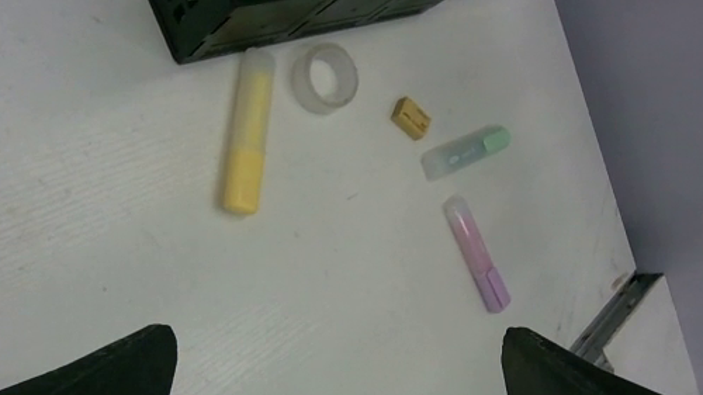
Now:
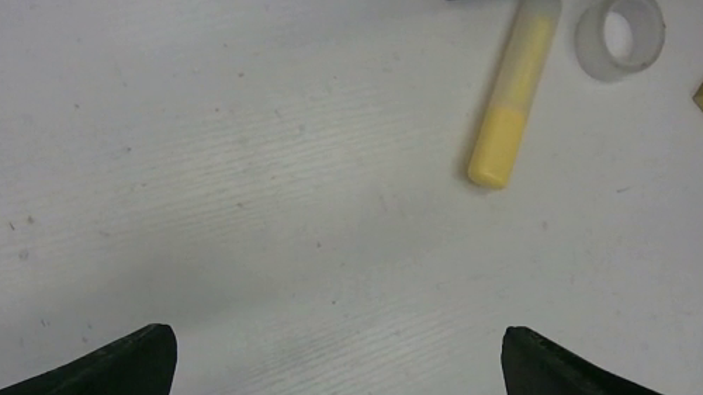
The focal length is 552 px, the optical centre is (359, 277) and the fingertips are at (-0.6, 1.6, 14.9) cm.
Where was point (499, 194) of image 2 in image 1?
[254, 217]
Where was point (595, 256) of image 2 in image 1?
[341, 252]
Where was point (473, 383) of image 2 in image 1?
[264, 373]
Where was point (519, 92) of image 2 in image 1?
[253, 135]
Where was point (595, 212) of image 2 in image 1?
[334, 218]
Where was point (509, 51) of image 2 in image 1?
[239, 102]
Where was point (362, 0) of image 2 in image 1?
[102, 73]
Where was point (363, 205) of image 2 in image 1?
[138, 248]
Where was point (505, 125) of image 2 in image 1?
[247, 164]
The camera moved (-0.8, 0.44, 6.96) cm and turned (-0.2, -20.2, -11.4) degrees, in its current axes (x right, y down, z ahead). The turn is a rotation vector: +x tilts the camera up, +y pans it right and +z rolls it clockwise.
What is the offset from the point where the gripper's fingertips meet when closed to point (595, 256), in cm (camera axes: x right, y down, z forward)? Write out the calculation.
Match in image 1: (341, 252)
Lens distortion: too large to triangulate
Depth by eye ≈ 33.7 cm
Right of the camera = (x - centre x) · depth / focal length = (595 - 359) · 33.7 / 552 = 14.4 cm
Down from the camera = (y - centre y) · depth / focal length = (256 - 277) · 33.7 / 552 = -1.3 cm
From the fingertips = (right, down, depth) - fingertips = (14.4, -1.3, 33.7) - (-0.6, 1.6, 14.9) = (15.0, -2.9, 18.8) cm
Between the fingers? no
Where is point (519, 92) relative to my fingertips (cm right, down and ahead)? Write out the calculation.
Match in image 1: (253, 135)
Lens distortion: small
With the camera's turn undone = (253, 135) rotated by (0.2, 20.2, 11.4) degrees = (479, 134)
Disparity in y = 134 - 92 = 42 px
Pixels from centre = 134 - 277 = -143 px
Depth = (focal length · move down - pixels from centre · move ahead) / disparity = (552 · 0.44 - (-143) · 6.96) / 42 = (242.88 - (-995.28)) / 42 = 1238.16 / 42 = 29.5 cm
Right of the camera = (x - centre x) · depth / focal length = (519 - 359) · 29.5 / 552 = 8.6 cm
Down from the camera = (y - centre y) · depth / focal length = (92 - 277) · 29.5 / 552 = -9.9 cm
From the fingertips = (right, down, depth) - fingertips = (8.6, -9.9, 29.5) - (-0.6, 1.6, 14.9) = (9.2, -11.5, 14.6) cm
Between the fingers? no
